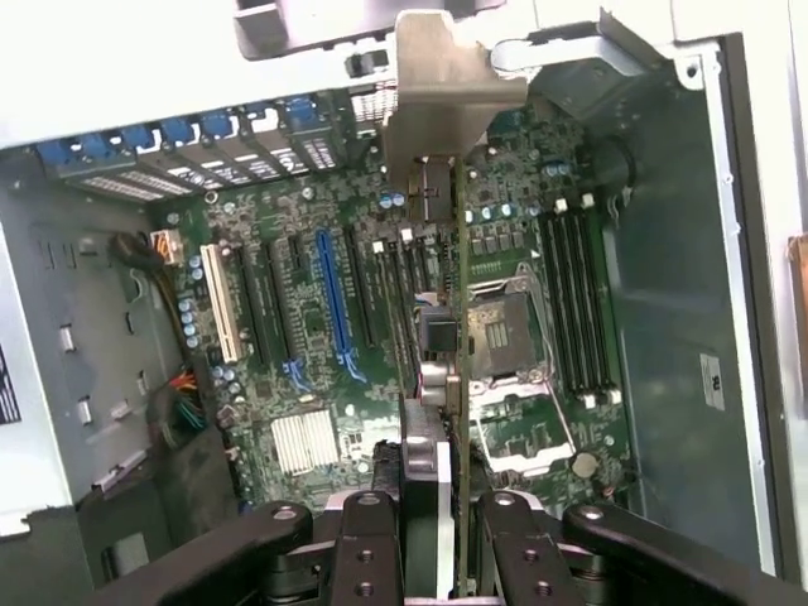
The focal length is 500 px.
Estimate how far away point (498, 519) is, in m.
0.099
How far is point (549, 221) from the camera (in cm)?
36.9
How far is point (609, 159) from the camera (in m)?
0.343
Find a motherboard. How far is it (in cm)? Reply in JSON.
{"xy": [309, 278], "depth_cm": 37.0}
